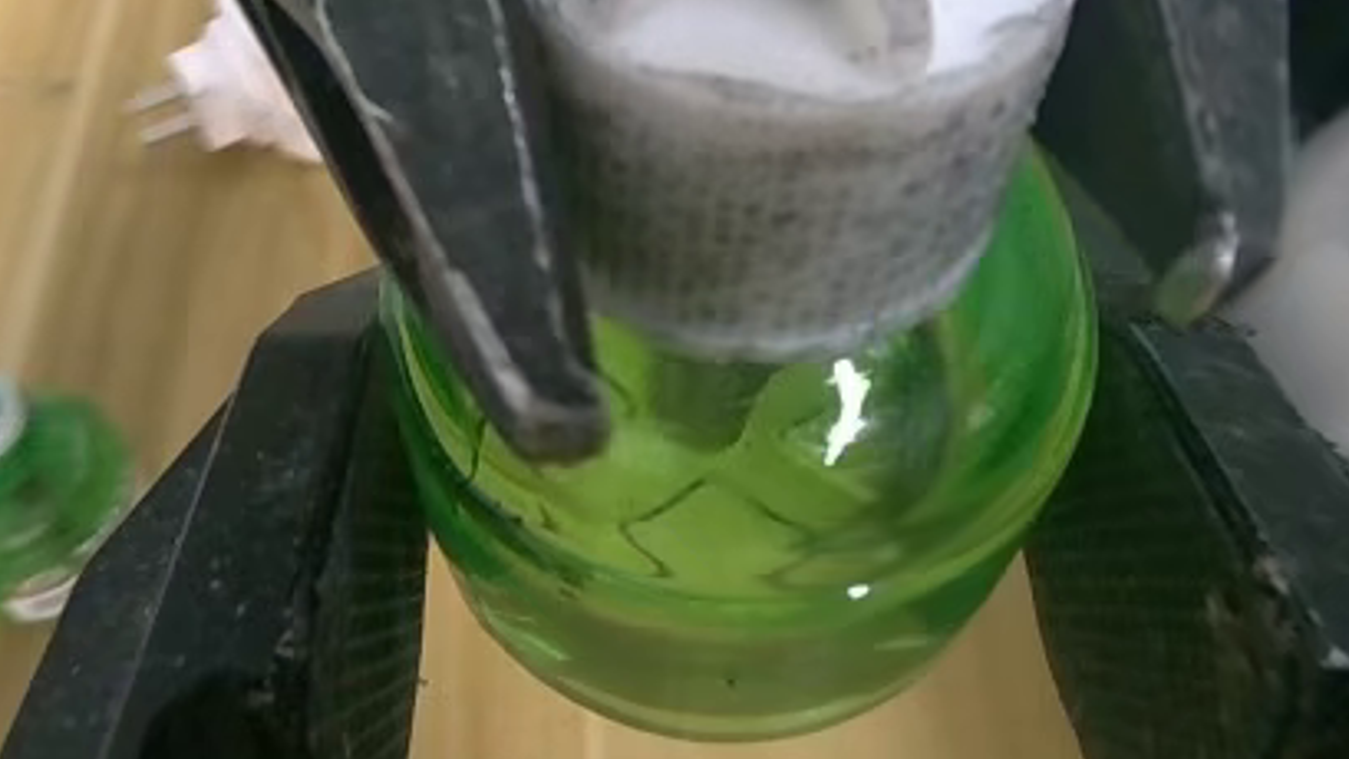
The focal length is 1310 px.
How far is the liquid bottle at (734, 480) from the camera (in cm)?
7.3
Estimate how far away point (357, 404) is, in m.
0.071
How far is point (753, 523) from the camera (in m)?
0.066
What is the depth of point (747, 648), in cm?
6.9
